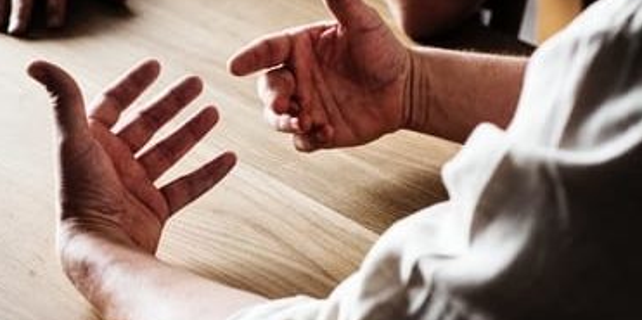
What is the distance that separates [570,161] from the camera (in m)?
0.92

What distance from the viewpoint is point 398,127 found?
1.50 m

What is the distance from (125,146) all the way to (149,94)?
129 mm

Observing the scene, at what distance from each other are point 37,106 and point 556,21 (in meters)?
0.79

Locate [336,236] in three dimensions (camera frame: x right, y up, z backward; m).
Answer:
(0.01, -0.06, -1.37)

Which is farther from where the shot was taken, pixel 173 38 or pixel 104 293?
pixel 173 38

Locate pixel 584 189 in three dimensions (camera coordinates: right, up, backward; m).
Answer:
(0.14, -0.02, -0.92)

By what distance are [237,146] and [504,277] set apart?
1.92 ft

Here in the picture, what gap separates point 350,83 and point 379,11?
0.85 feet

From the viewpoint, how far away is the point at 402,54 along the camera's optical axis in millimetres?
1514

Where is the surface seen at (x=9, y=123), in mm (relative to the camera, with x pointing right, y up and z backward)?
(-285, 33, -1504)

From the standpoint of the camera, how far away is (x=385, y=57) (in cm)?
150

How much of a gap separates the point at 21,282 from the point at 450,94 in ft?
1.44

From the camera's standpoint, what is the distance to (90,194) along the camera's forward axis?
1336 mm

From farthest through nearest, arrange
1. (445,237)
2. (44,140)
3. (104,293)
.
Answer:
(44,140) > (104,293) > (445,237)

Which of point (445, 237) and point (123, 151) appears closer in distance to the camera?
point (445, 237)

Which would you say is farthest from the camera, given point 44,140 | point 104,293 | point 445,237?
point 44,140

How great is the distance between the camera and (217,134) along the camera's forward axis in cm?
150

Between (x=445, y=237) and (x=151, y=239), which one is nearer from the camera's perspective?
(x=445, y=237)

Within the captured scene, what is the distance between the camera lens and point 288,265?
1332 mm

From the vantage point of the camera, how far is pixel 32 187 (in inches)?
55.8

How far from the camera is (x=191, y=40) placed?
1648mm

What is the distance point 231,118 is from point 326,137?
4.2 inches
